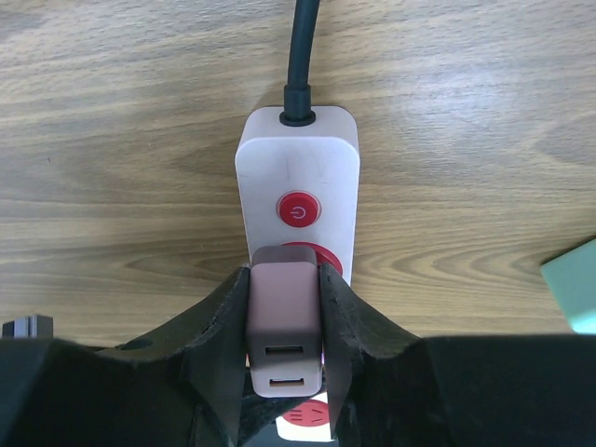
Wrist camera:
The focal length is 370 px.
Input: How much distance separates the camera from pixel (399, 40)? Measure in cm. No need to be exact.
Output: I'd estimate 13cm.
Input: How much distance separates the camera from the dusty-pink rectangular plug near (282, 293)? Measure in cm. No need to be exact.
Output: I'd estimate 13cm.
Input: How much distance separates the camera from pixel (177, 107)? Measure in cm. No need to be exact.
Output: I'd estimate 15cm.
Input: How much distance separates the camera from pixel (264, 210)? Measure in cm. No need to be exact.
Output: I'd estimate 14cm.
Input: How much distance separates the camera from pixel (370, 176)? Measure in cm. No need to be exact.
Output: I'd estimate 16cm.
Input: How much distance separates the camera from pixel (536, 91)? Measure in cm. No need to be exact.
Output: I'd estimate 13cm.
